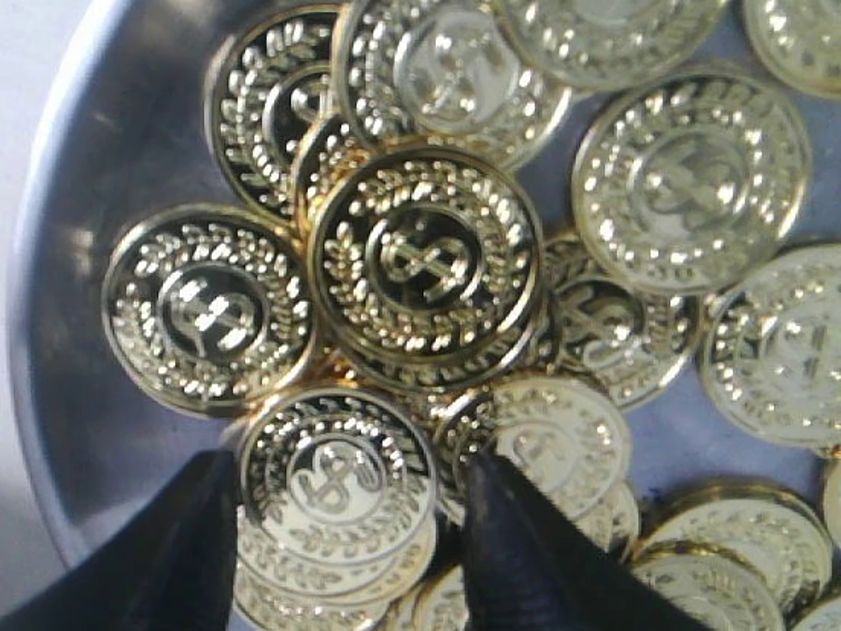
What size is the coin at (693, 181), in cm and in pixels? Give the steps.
Physical size ≈ 3.4 cm
Opposite edges: (589, 130), (788, 229)
Size in the image = √((788 − 589)² + (229 − 130)²) = 222 px
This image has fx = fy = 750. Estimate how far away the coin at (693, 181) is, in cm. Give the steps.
Distance = focal length × physical size / size in the image = 750 × 3.4 / 222 = 11.5 cm
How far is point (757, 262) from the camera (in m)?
0.116
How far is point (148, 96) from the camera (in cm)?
10.9
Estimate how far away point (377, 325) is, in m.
0.118
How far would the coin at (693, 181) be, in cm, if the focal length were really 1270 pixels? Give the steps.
Distance = focal length × physical size / size in the image = 1270 × 3.4 / 222 = 19.5 cm
